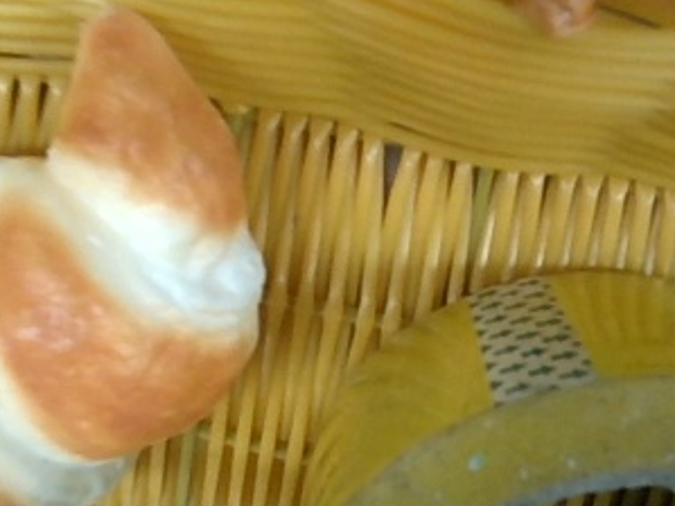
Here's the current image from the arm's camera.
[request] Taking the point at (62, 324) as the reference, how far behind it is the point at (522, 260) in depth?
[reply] ~4.1 centimetres
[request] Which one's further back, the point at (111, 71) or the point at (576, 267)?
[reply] The point at (576, 267)
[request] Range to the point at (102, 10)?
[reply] ~12.7 centimetres
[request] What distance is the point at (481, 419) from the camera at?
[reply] ~11.9 centimetres
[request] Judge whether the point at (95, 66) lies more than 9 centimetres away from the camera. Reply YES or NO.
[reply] YES
